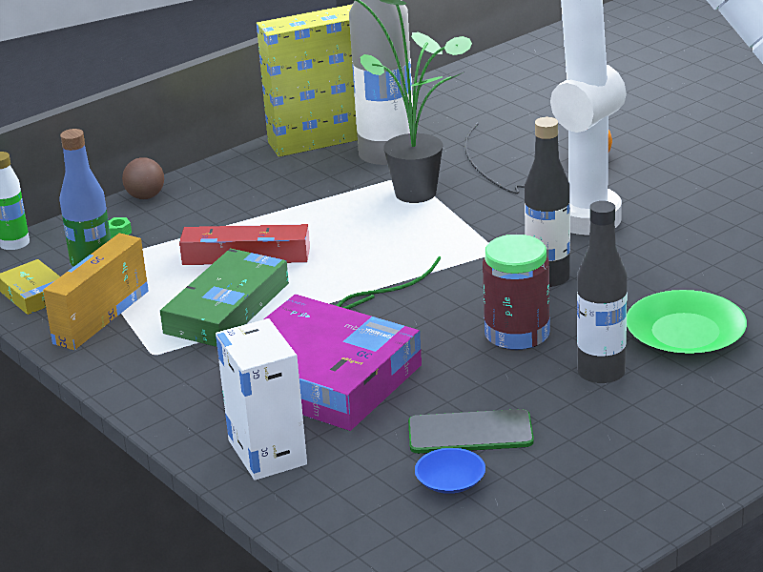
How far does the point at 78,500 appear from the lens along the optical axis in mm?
3030

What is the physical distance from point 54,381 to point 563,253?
68.8 centimetres

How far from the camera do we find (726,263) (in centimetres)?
245.3

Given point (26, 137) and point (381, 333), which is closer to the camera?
point (381, 333)

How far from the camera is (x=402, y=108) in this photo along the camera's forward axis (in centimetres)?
272.7

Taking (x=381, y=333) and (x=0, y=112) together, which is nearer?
(x=381, y=333)

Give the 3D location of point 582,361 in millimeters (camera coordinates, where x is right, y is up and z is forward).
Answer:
(247, -93, 2222)

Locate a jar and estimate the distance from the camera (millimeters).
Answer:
(516, 292), 2245 millimeters

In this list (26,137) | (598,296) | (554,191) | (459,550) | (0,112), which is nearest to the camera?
(459,550)

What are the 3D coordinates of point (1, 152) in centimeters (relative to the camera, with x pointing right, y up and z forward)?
(-53.9, 19.0, 255.8)

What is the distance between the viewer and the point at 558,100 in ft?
8.083

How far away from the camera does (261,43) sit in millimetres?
2745

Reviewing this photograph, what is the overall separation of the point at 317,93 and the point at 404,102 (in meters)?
0.225

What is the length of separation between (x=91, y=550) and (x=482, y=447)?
46.64 inches

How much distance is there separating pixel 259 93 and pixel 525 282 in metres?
0.864

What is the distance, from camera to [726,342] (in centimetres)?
225.5

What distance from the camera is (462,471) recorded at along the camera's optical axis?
2.076 m

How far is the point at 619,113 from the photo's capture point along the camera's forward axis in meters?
2.873
